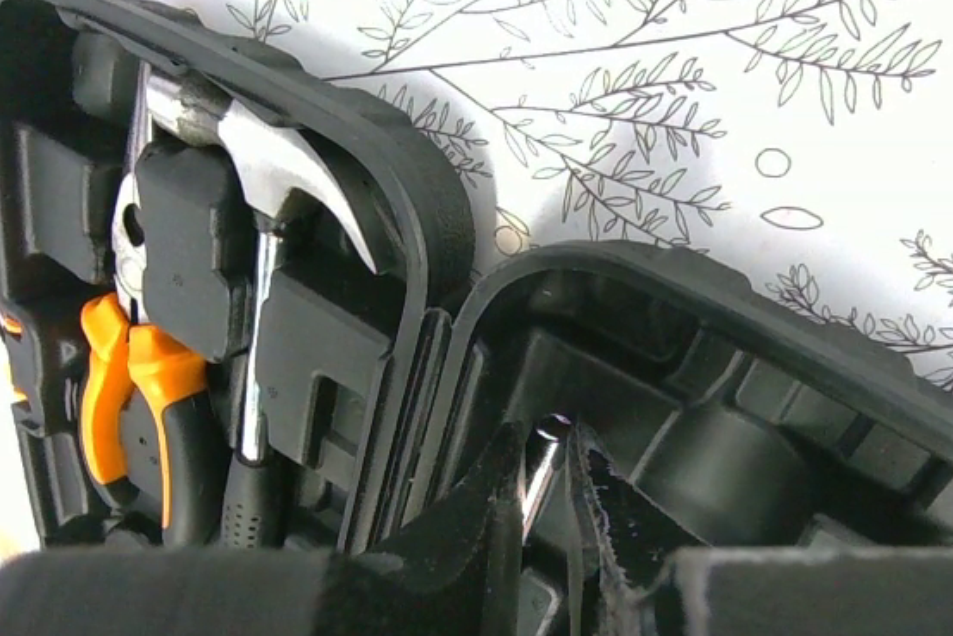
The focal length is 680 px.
- Give me the fingertip distance to the hammer seen at (278, 166). (Unit: millimeters) Just the number.
= 81
